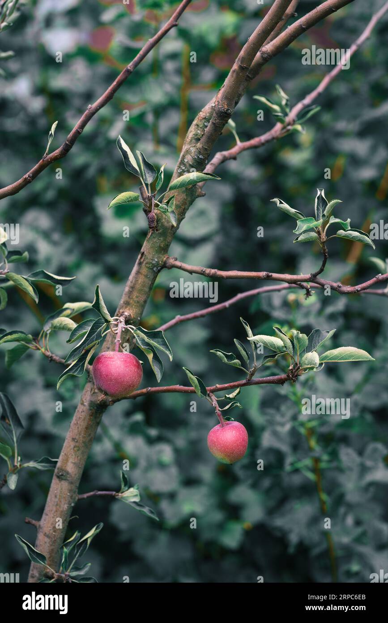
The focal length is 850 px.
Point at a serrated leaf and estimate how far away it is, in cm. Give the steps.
Position in the image: (346, 355)
Edge pixels: (319, 356), (372, 357)
Size in pixels = √((372 − 319)² + (357 − 356)²) = 53 px
True size ≈ 6.7 cm
Distance = focal length × true size ÷ size in pixels = 850 × 6.7 ÷ 53 = 107.5 cm
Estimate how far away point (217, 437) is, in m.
1.091
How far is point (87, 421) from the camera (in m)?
1.149
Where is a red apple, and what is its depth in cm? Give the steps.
Position in the image: (117, 373)
Edge pixels: (91, 369), (141, 378)
Size in pixels = √((141 − 91)² + (378 − 369)²) = 51 px
True size ≈ 6.3 cm
Distance = focal length × true size ÷ size in pixels = 850 × 6.3 ÷ 51 = 105.0 cm
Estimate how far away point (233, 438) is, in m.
1.082
